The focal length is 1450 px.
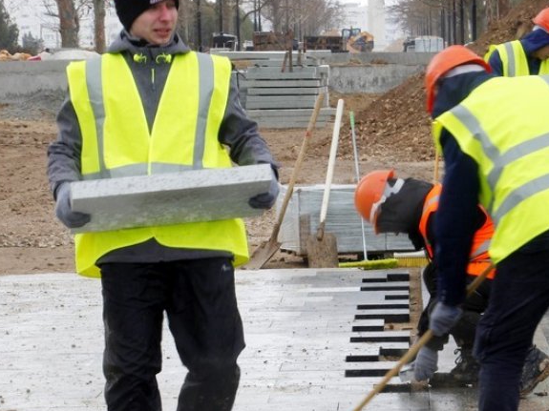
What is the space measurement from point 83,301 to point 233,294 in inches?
204

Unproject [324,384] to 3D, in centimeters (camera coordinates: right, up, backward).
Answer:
(24, -89, -713)

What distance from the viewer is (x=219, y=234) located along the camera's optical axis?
15.6 feet

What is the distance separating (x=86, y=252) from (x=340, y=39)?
184 ft

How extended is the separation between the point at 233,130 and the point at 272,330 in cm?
389

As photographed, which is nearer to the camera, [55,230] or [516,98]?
[516,98]

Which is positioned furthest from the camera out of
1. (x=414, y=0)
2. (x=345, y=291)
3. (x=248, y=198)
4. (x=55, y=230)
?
(x=414, y=0)

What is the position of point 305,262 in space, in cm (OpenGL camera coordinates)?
(28, -52, -1322)

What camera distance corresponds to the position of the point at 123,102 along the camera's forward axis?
4.78 meters

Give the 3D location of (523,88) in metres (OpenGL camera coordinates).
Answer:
(0.86, 0.41, -4.98)

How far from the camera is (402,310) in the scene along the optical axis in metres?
9.03

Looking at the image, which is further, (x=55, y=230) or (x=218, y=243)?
(x=55, y=230)

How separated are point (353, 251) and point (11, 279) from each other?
10.5 feet

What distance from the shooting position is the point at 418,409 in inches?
257

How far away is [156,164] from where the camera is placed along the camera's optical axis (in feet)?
15.6

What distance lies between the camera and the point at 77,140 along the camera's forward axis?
487 centimetres

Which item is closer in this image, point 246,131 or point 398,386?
point 246,131

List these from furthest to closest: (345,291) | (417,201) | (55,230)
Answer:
(55,230), (345,291), (417,201)

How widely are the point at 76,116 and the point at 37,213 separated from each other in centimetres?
1330

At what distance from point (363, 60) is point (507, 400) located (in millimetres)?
41672

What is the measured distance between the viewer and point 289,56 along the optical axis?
38887mm

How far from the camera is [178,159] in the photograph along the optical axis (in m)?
4.77

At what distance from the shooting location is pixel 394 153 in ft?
83.3
